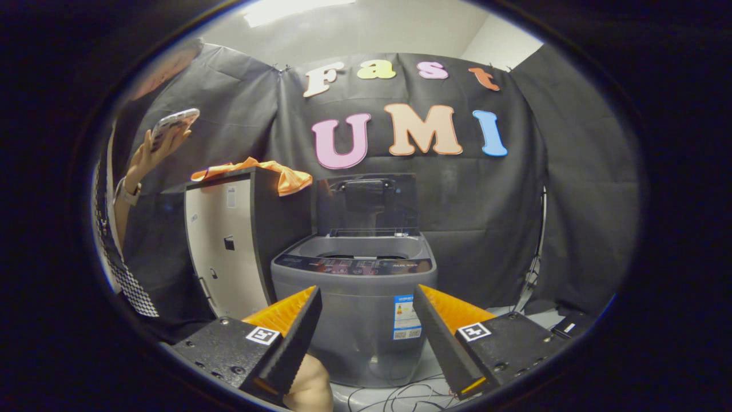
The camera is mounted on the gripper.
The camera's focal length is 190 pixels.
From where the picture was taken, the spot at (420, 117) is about 0.73 meters away.
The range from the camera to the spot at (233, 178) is 0.33 meters.
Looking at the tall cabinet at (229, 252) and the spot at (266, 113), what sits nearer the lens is the tall cabinet at (229, 252).
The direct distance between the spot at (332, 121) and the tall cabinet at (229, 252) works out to 0.78 meters.
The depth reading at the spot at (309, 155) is 0.83 meters.
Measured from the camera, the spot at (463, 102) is 0.70 meters away.
